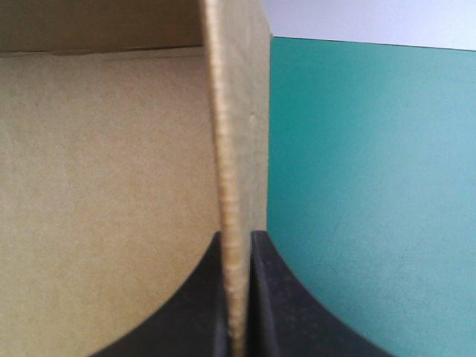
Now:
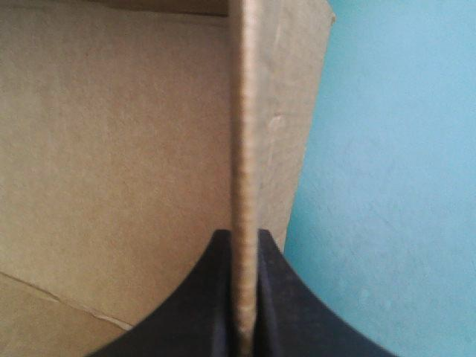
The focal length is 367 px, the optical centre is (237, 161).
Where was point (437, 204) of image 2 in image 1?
[362, 252]
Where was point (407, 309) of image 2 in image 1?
hidden
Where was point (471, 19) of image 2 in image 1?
[394, 105]
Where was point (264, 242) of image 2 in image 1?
on the gripper
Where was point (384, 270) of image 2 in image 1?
hidden
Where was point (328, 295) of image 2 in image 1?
hidden
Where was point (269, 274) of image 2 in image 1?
on the gripper
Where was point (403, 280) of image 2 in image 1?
hidden
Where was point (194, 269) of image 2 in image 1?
on the gripper
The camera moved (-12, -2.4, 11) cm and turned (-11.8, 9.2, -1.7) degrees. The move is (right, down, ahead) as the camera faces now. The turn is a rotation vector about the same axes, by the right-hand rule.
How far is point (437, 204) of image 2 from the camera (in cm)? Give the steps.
Match in image 1: (362, 252)
Lens distortion: small
With the camera's turn undone = (362, 252) rotated by (11.8, -9.2, 1.7) degrees = (295, 175)
Parallax in x = 295 − 437 = -142 px
Pixels from centre = 295 − 237 = 58 px
Depth = (focal length × move right − pixels from centre × move ahead) ÷ parallax = (367 × (-12) − 58 × 11) ÷ (-142) = (-4404 − 638) ÷ (-142) = -5042 ÷ (-142) = 35.5 cm
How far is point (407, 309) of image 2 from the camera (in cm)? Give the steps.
Match in image 1: hidden, so can't triangulate
Estimated depth ≈ 33.6 cm
